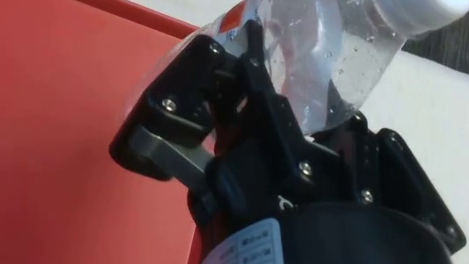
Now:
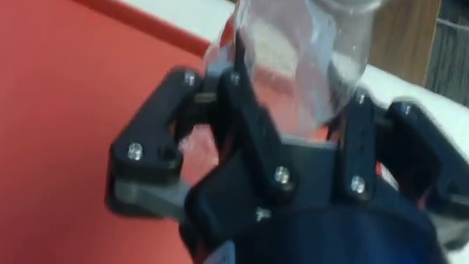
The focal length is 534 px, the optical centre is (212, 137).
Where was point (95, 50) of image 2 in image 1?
out of view
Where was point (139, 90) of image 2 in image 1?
[14, 43]
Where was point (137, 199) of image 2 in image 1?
moved
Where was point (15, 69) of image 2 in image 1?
out of view
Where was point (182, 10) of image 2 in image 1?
out of view
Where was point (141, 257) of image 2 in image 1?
[29, 209]
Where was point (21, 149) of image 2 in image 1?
out of view
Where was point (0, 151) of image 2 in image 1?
out of view
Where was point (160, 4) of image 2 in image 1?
out of view
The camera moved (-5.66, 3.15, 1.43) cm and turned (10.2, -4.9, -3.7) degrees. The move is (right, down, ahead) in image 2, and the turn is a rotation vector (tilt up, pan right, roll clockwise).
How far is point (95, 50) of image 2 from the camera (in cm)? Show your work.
Match in image 1: out of view, so can't triangulate
Depth ≈ 41.7 cm
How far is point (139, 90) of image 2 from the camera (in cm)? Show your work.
Match in image 1: (14, 43)
Lens distortion: small
Without the rotation = (14, 43) rotated by (-10.2, 4.9, 3.7) degrees = (70, 130)
Disparity in x = 70 - 139 = -69 px
Pixels from centre = 70 - 212 = -142 px
Depth = (focal length × move right - pixels from centre × move ahead) / disparity = (534 × (-5.66) - (-142) × 1.43) / (-69) = (-3022.44 - (-203.06)) / (-69) = -2819.38 / (-69) = 40.9 cm
